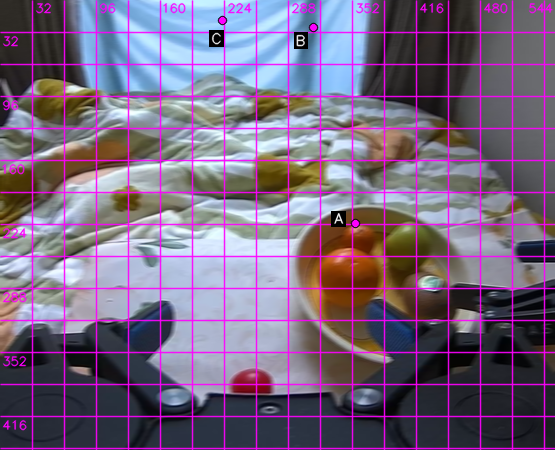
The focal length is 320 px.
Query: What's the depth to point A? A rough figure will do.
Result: around 0.36 m
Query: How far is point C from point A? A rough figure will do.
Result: around 1.21 m
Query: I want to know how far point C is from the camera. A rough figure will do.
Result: around 1.15 m
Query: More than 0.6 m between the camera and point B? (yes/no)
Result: yes
